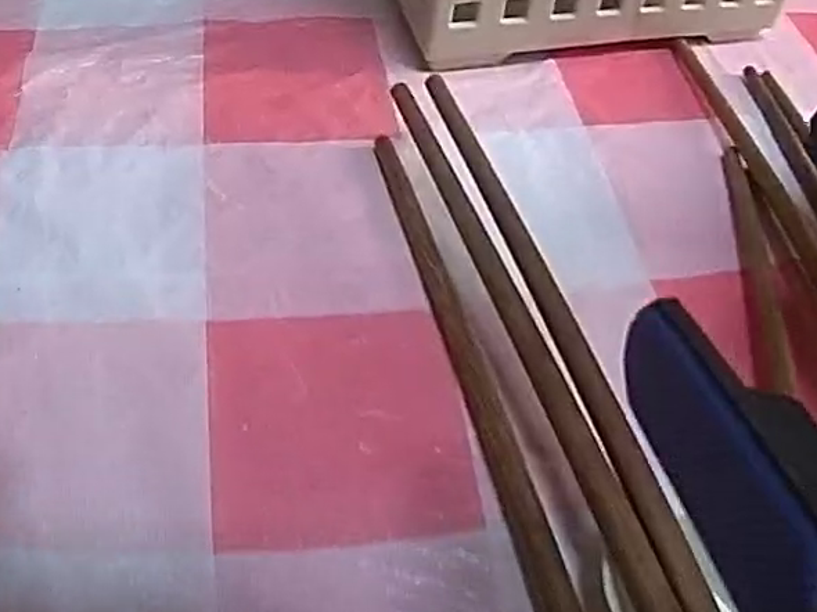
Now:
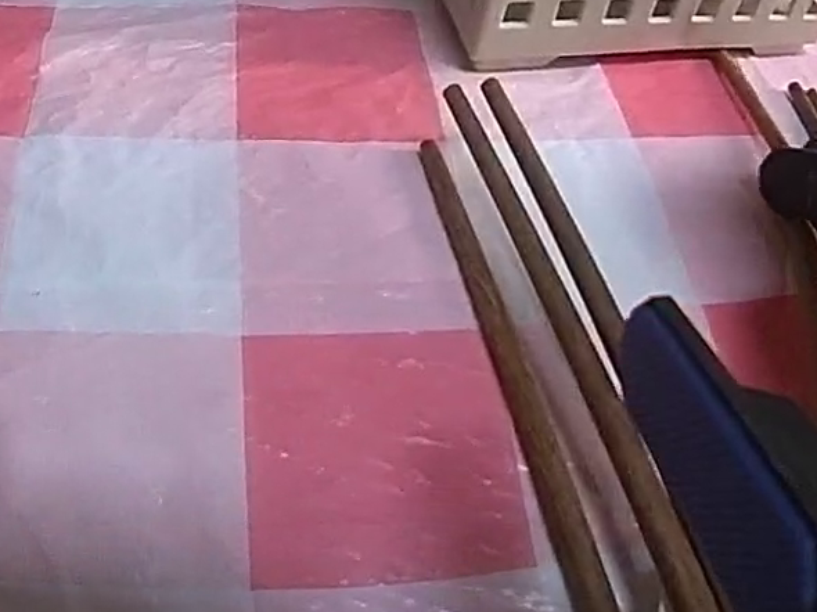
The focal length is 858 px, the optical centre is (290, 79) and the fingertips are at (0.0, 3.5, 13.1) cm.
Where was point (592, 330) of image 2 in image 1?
[531, 304]
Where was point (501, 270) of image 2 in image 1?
[450, 252]
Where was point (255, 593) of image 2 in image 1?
[218, 556]
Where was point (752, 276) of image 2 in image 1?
[706, 252]
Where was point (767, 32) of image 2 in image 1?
[719, 19]
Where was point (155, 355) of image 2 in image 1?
[128, 341]
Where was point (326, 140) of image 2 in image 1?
[285, 141]
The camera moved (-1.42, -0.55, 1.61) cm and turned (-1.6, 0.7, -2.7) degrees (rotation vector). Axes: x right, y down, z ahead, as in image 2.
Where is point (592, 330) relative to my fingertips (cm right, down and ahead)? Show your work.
Match in image 1: (531, 304)
Lens distortion: too large to triangulate
Estimated depth ≈ 18.7 cm
Right of the camera ≈ 7.1 cm
Down from the camera ≈ 5.9 cm
From the fingertips = (right, down, depth) - fingertips = (7.1, 5.9, 18.7) - (0.0, 3.5, 13.1) = (7.1, 2.4, 5.6) cm
Between the fingers? no
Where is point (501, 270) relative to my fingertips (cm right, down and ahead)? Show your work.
Match in image 1: (450, 252)
Lens distortion: too large to triangulate
Estimated depth ≈ 19.9 cm
Right of the camera ≈ 5.1 cm
Down from the camera ≈ 4.6 cm
From the fingertips = (right, down, depth) - fingertips = (5.1, 4.6, 19.9) - (0.0, 3.5, 13.1) = (5.1, 1.1, 6.8) cm
Between the fingers? no
